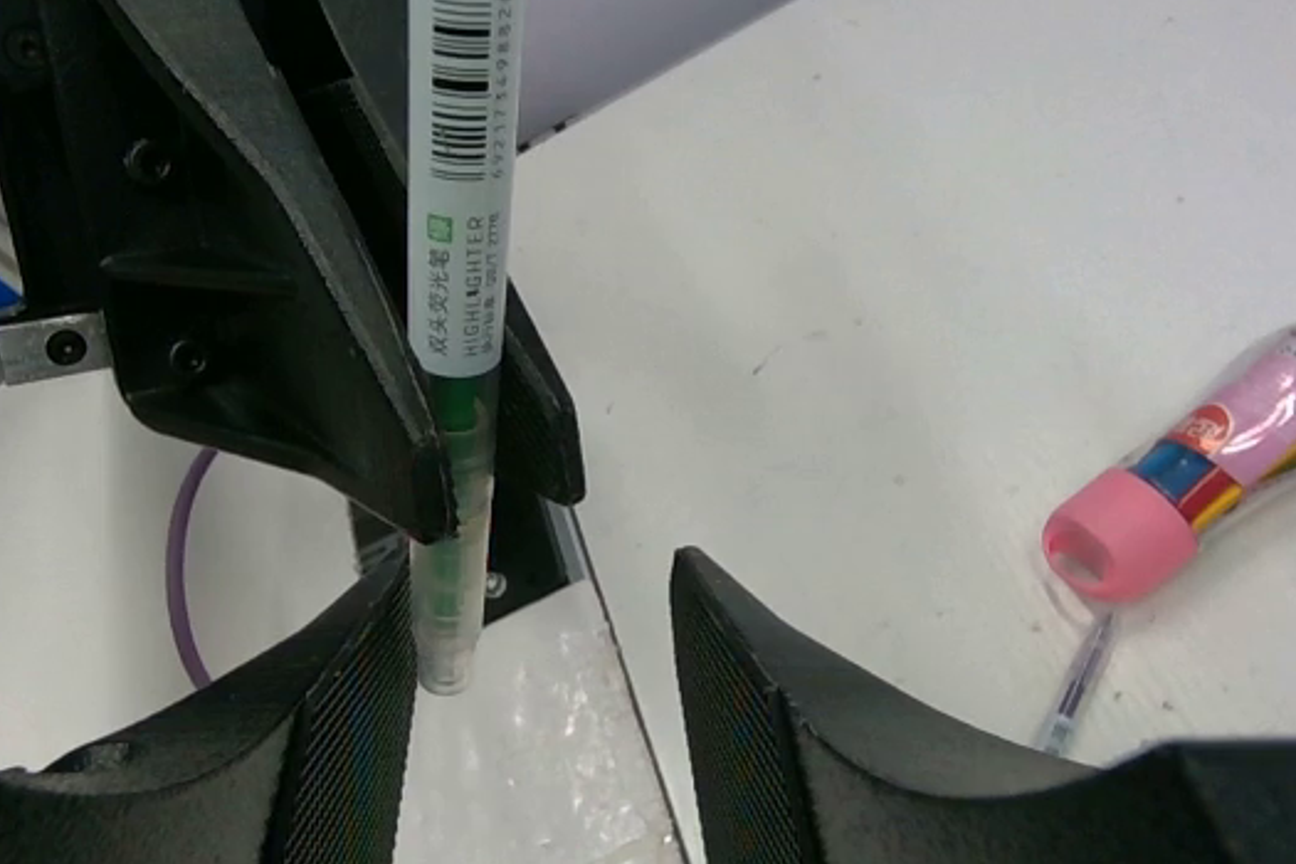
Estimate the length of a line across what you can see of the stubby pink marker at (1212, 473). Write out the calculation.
True size ≈ 3.5 cm
Edges: (1173, 426), (1238, 504)
Size in pixels = √((1238 - 1173)² + (504 - 426)²) = 102 px
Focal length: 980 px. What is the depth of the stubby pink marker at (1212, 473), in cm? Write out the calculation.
Depth = focal length × true size / size in pixels = 980 × 3.5 / 102 = 33.6 cm
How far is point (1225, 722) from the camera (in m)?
0.34
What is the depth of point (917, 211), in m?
0.51
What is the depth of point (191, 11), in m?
0.12
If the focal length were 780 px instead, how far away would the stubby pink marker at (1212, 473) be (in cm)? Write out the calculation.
Depth = focal length × true size / size in pixels = 780 × 3.5 / 102 = 26.8 cm
